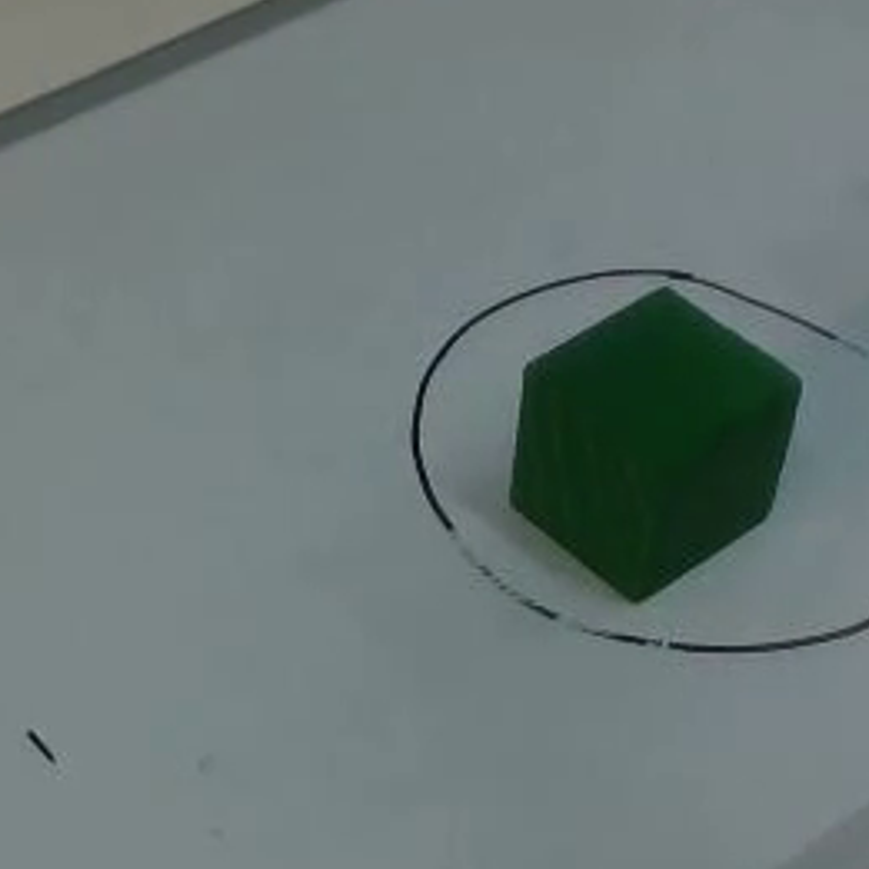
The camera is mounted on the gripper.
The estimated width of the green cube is 0.073 meters.
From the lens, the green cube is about 0.499 meters away.
